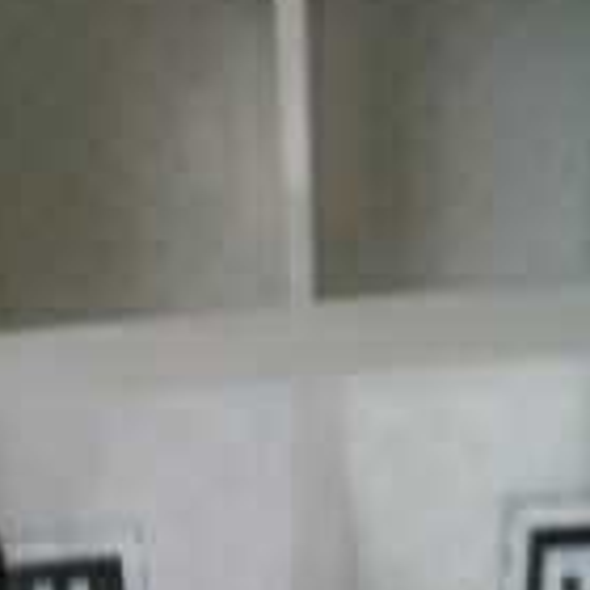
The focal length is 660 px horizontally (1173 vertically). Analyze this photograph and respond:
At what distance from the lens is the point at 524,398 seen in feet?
0.277

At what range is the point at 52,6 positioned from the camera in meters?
0.125

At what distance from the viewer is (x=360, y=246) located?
0.139m

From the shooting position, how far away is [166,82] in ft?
0.423

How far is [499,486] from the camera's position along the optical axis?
88 millimetres

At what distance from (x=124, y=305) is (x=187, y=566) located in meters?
0.057

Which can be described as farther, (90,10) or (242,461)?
(90,10)

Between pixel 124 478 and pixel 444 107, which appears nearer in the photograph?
pixel 124 478

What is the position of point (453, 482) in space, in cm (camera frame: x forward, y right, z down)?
(8.8, 2.1, 1.4)

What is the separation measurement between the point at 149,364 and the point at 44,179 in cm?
5.8

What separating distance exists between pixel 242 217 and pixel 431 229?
0.039m

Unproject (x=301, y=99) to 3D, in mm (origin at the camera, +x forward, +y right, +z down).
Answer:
(89, 1, -15)

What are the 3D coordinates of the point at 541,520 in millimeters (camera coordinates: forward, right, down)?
(89, 33, 17)

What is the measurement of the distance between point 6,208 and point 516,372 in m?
0.101

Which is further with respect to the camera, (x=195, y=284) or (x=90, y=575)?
(x=195, y=284)

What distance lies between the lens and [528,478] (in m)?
0.088

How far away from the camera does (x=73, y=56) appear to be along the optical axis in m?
0.127

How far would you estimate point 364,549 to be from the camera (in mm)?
91

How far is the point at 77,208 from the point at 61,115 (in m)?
0.011

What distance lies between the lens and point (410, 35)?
0.418ft

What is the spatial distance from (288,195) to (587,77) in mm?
72
